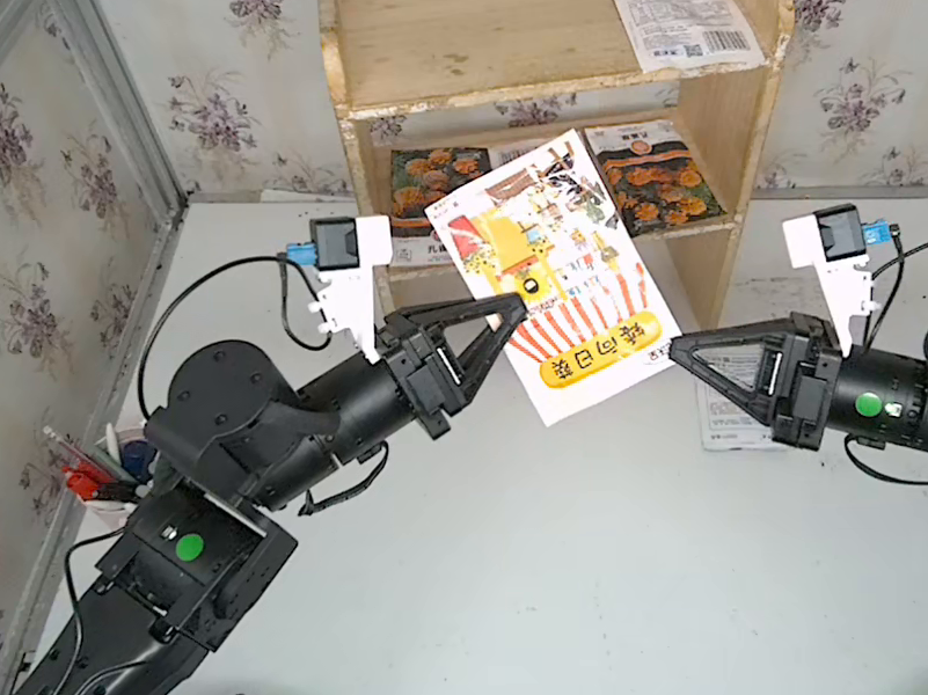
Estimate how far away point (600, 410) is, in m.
0.58
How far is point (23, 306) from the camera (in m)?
0.94
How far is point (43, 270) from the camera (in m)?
0.97
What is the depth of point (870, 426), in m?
0.52
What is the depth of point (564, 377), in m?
0.58
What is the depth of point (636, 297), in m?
0.57
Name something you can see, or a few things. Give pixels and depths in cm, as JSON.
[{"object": "white barcode seed bag", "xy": [671, 8], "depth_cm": 78.2}]
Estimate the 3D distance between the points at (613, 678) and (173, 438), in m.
0.56
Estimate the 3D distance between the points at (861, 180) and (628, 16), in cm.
63.6
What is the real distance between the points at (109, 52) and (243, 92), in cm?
16.2
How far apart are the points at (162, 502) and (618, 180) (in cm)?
59.0
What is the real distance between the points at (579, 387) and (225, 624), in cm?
25.8
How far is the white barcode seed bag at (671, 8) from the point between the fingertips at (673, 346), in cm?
36.4
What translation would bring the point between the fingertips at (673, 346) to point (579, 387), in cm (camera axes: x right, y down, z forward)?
-6.3, 2.8, 0.7
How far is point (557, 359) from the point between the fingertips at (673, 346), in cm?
7.9
